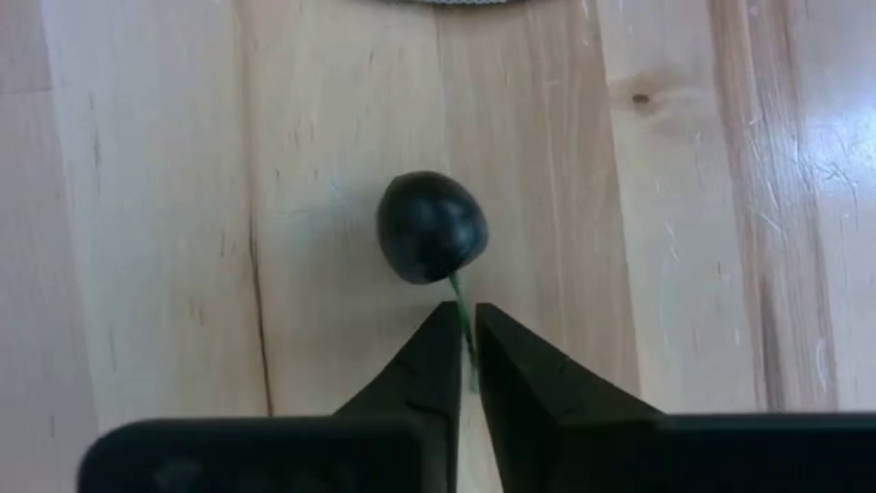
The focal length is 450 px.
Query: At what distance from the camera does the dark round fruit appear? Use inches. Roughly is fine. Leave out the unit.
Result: 4
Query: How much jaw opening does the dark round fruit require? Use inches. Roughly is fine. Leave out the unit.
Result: 1
